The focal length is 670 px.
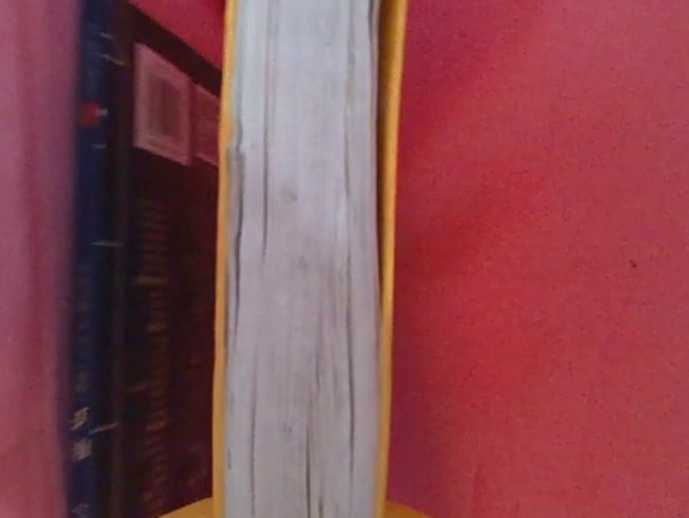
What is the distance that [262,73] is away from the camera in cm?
5.8

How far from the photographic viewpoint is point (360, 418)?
0.185ft

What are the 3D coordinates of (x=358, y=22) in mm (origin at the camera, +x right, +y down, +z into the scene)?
(1, -20, 59)

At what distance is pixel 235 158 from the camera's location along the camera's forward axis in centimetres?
5.8

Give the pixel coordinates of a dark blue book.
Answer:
(143, 320)

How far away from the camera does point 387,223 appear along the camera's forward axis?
0.197 ft

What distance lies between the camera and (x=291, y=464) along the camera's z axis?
56 millimetres

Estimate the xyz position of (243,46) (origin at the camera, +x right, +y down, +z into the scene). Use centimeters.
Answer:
(-0.9, -1.8, 5.8)

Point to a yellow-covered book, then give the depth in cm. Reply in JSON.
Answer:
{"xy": [304, 218], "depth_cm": 5.7}

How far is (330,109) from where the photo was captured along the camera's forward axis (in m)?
0.058

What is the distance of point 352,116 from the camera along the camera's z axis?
5.9cm

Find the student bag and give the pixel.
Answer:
(610, 252)

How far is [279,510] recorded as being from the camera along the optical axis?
5.5 cm
